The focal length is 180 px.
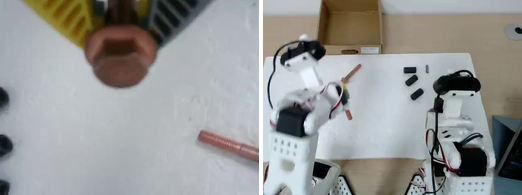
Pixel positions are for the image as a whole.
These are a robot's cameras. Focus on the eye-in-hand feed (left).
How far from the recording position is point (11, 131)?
0.255m

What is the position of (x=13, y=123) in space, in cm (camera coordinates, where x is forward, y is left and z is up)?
(25.8, 15.5, -3.9)

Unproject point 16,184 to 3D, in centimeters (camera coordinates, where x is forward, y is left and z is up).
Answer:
(24.5, 14.4, -11.8)

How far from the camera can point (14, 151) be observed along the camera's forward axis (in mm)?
252

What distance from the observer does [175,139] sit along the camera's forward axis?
1.017ft

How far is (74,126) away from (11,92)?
101 mm

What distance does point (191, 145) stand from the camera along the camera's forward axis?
0.315m

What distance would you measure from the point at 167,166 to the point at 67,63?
0.751ft

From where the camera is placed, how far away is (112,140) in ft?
0.933

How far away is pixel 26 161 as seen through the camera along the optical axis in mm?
252

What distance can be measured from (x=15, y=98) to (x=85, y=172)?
0.478 feet

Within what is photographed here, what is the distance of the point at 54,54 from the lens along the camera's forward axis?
0.289m

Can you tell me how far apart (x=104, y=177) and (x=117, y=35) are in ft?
0.809

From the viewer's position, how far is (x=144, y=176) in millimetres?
287

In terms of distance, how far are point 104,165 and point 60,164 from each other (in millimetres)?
64

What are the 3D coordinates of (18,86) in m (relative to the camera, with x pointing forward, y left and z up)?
(0.268, 0.155, 0.013)

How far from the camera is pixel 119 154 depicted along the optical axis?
283 mm

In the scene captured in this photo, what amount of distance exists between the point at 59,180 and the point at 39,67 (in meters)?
0.167
